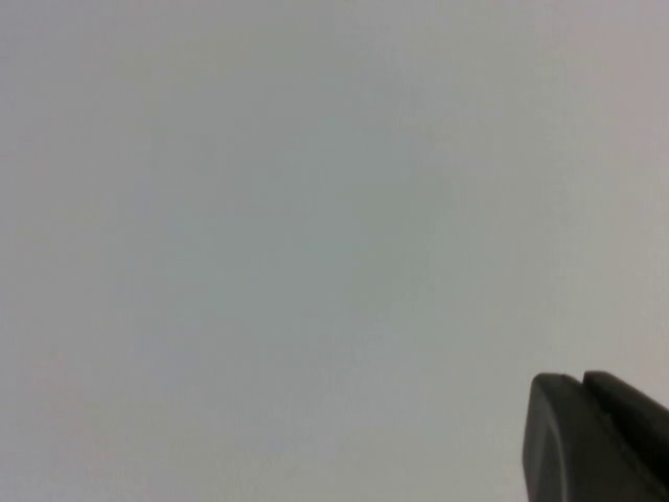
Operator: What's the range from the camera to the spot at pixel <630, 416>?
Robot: 93 mm
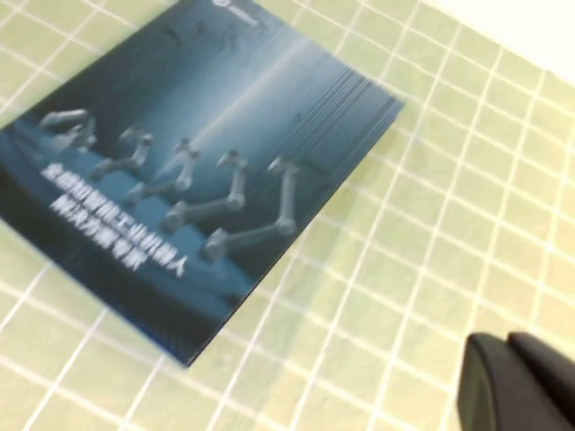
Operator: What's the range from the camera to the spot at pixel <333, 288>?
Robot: 396 mm
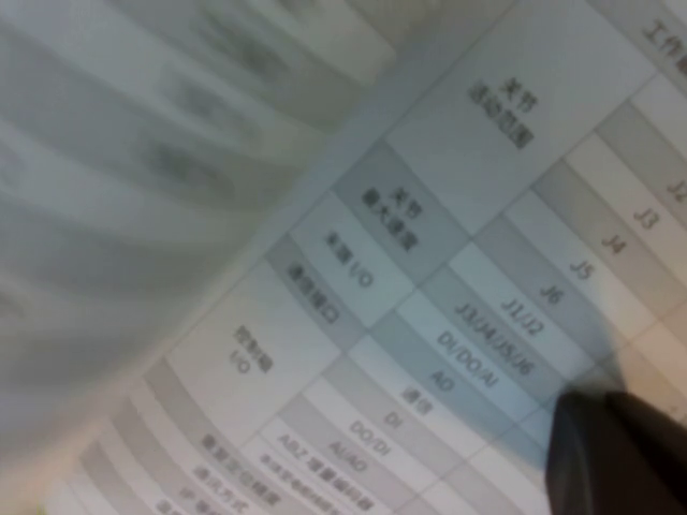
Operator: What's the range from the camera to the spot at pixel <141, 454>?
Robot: 134 mm
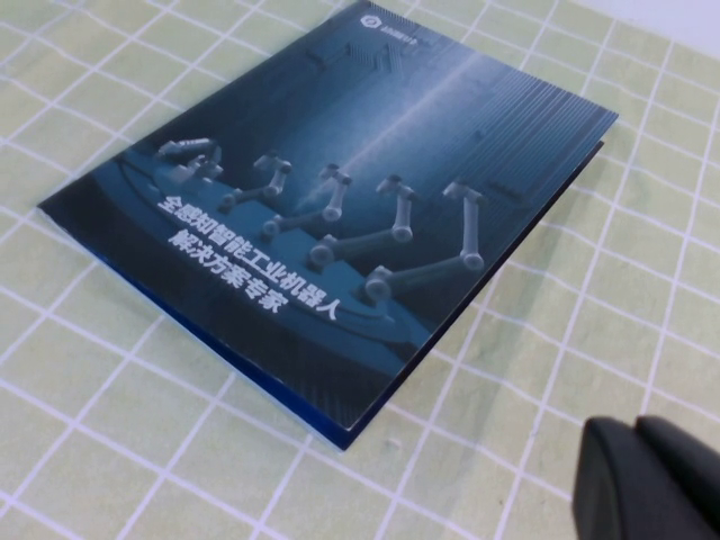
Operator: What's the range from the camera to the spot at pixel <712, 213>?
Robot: 435 mm
